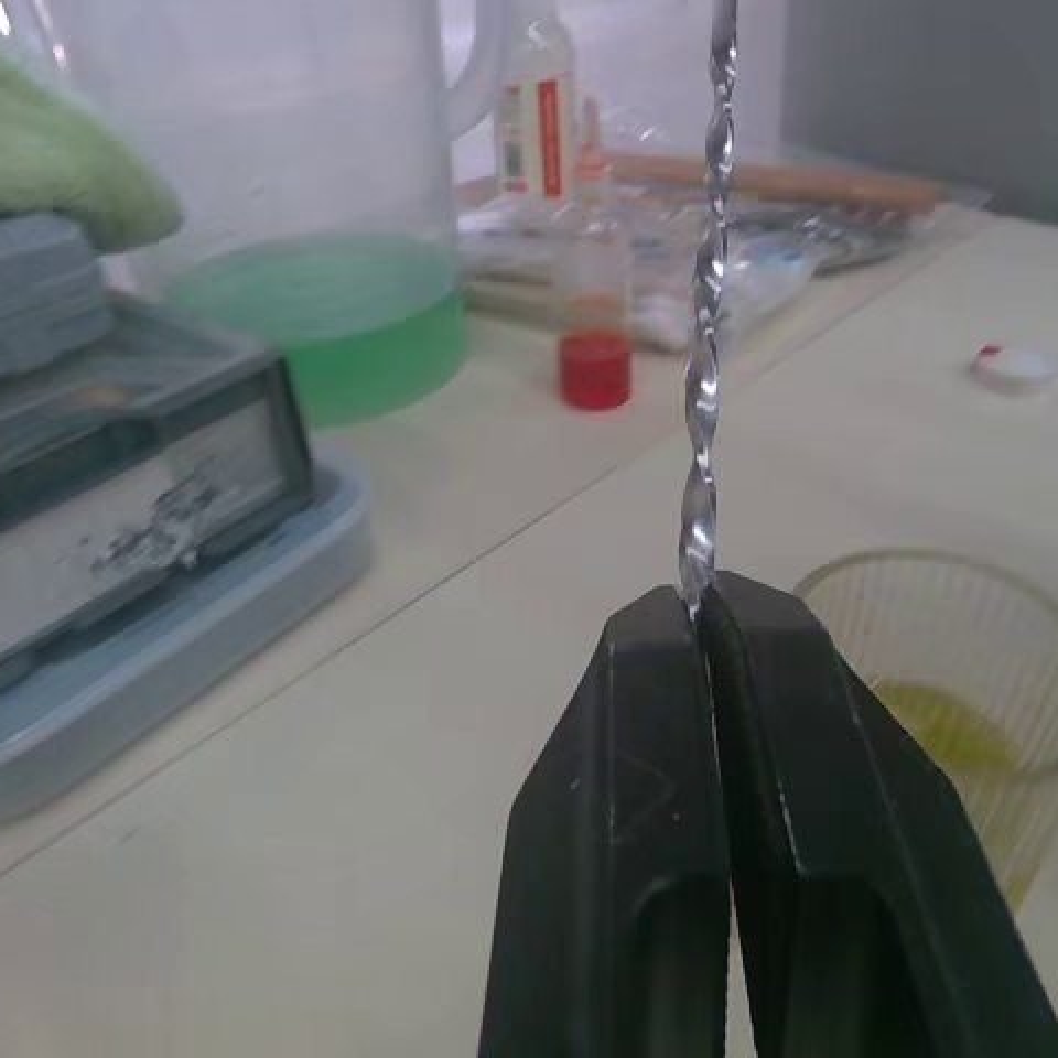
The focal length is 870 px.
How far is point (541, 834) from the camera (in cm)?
6.2
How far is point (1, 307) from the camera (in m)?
0.265
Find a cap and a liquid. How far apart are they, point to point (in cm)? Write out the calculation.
Cap: at (596, 358), depth ≈ 42.9 cm
Liquid: at (389, 351), depth ≈ 42.7 cm
Difference across the image ≈ 10.2 cm
Depth difference = 42.9 - 42.7 = 0.2 cm
Total distance = √(difference across the image² + depth difference²) = √(10.2² + 0.2²) = 10.2 cm
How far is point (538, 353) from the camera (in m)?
0.493
